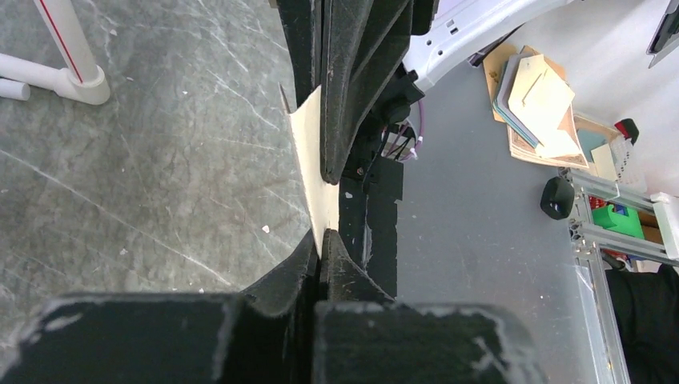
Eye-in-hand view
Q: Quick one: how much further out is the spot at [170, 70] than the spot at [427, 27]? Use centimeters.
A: 31.6
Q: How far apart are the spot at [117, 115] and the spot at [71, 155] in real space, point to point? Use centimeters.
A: 7.1
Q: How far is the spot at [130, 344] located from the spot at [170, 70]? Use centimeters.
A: 52.3
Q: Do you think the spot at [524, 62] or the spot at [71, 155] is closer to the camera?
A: spot at [71, 155]
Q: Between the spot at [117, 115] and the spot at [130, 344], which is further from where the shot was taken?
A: spot at [117, 115]
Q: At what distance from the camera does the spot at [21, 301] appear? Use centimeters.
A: 33.1
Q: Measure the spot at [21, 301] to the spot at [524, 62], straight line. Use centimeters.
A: 91.9
